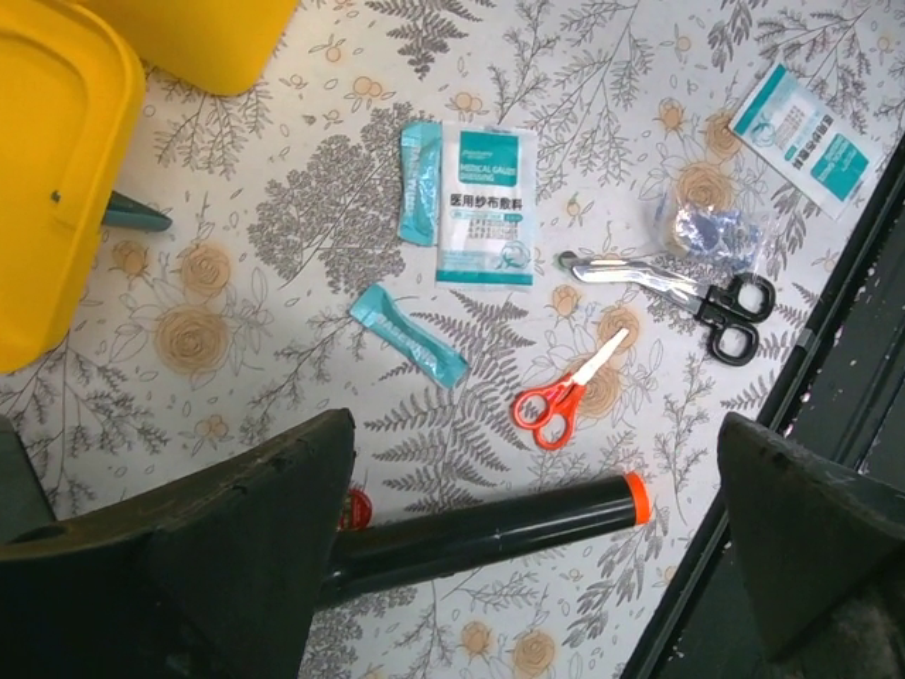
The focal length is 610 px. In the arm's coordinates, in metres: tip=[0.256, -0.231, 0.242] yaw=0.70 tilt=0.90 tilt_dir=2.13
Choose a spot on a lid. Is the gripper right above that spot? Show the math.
Lid: pixel (43, 77)
Where the gripper would land: (467, 379)
Offset right in the image ≈ -0.181 m
Offset up in the image ≈ 0.129 m
Image right, in the arm's axes = (cos(yaw), sin(yaw)) = (cos(0.70), sin(0.70)) = (0.765, 0.644)
Image up, in the arm's axes = (-sin(yaw), cos(yaw)) = (-0.644, 0.765)
Move = offset right × image right + offset up × image up = -0.181 × (0.765, 0.644) + 0.129 × (-0.644, 0.765) = (-0.222, -0.018) m
Goal = tip + move = (0.256, -0.231) + (-0.222, -0.018) = (0.034, -0.249) m
Distance to move = √((-0.222)² + (-0.018)²) = 0.223 m
Lined up (within 0.02 m)? 0.223 ≥ 0.02, so no
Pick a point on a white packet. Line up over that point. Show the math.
White packet: pixel (488, 154)
Where the gripper would land: (467, 379)
Offset right in the image ≈ 0.011 m
Offset up in the image ≈ 0.137 m
Image right, in the arm's axes = (cos(yaw), sin(yaw)) = (cos(0.70), sin(0.70)) = (0.765, 0.644)
Image up, in the arm's axes = (-sin(yaw), cos(yaw)) = (-0.644, 0.765)
Move = offset right × image right + offset up × image up = 0.011 × (0.765, 0.644) + 0.137 × (-0.644, 0.765) = (-0.080, 0.112) m
Goal = tip + move = (0.256, -0.231) + (-0.080, 0.112) = (0.176, -0.119) m
Distance to move = √((-0.080)² + 0.112²) = 0.138 m
Lined up already (within 0.02 m)? 0.138 ≥ 0.02, so no
